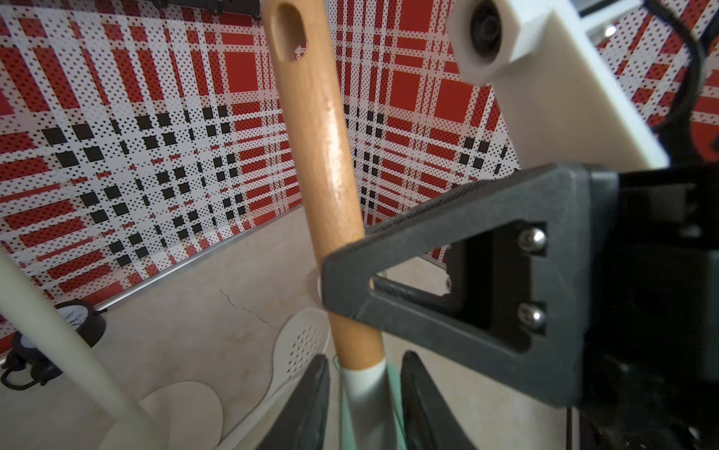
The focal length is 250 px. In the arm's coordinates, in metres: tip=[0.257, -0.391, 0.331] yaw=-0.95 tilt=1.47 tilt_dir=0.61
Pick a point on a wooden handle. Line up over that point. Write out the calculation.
Wooden handle: at (293, 19)
Where the gripper would land: (363, 365)
Gap right in the image ≈ -0.028 m
Gap up in the image ≈ 0.040 m
Image right, in the arm's axes = (cos(yaw), sin(yaw)) = (cos(-0.95), sin(-0.95)) = (0.582, -0.813)
Image up, in the arm's axes = (-sin(yaw), cos(yaw)) = (0.813, 0.582)
Move = gap right × image right + gap up × image up = -0.028 × (0.582, -0.813) + 0.040 × (0.813, 0.582) = (0.016, 0.046) m
Target = tip + move = (0.257, -0.391) + (0.016, 0.046) = (0.273, -0.345) m
Distance to move = √(0.016² + 0.046²) = 0.049 m
Lined up already (within 0.02 m)? 0.049 ≥ 0.02, so no
